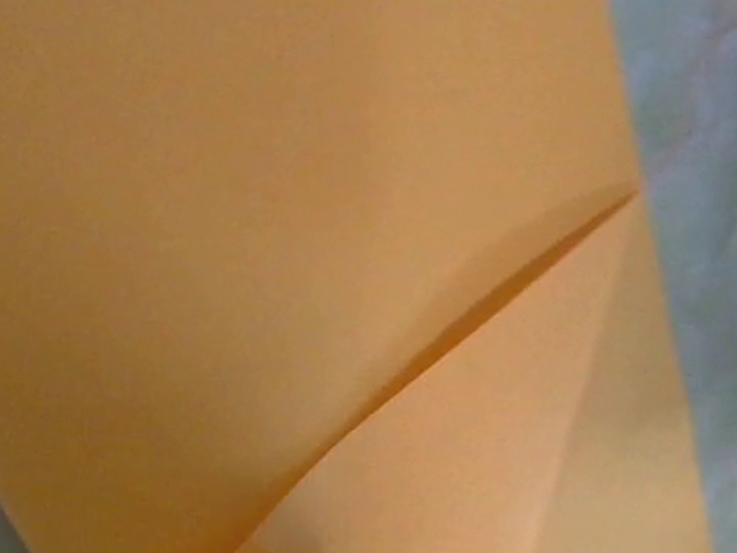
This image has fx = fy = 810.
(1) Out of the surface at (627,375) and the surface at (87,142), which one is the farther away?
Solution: The surface at (627,375) is more distant.
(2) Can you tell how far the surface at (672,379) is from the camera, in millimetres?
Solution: Approximately 139 millimeters.
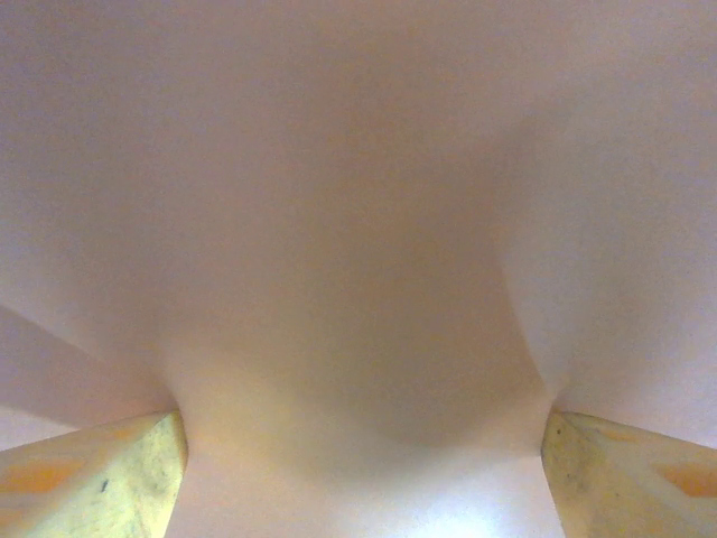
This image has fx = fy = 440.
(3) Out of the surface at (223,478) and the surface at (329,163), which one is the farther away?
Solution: The surface at (223,478) is more distant.
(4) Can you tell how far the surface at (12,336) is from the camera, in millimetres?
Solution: Approximately 84 millimeters.
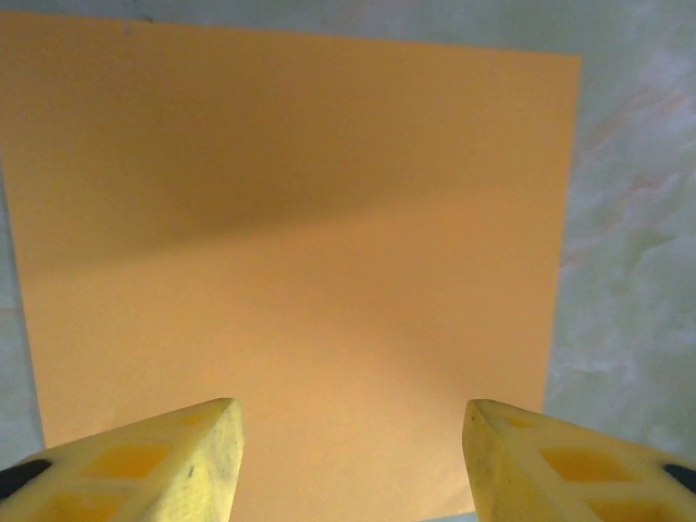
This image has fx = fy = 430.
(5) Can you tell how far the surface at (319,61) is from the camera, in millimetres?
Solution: Approximately 140 millimeters.
